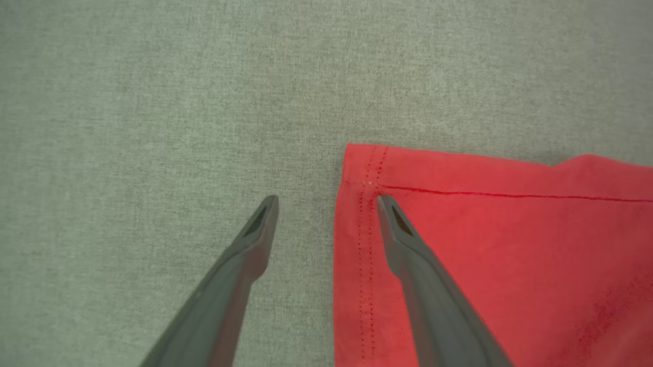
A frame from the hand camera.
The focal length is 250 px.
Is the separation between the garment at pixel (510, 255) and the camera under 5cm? no
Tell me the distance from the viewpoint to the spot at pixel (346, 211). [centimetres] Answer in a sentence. Relative to the camera, the spot at pixel (346, 211) sits at a depth of 11.1cm.
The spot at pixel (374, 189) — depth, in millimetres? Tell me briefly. The spot at pixel (374, 189) sits 111mm from the camera.
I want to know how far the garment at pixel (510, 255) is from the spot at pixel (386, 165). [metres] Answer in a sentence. Measured point to point, the garment at pixel (510, 255) and the spot at pixel (386, 165) are 0.073m apart.
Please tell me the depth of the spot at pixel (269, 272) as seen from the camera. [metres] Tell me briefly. The spot at pixel (269, 272) is at a depth of 0.114m.
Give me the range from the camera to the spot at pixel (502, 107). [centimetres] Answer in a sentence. The range from the camera to the spot at pixel (502, 107) is 12.0cm.
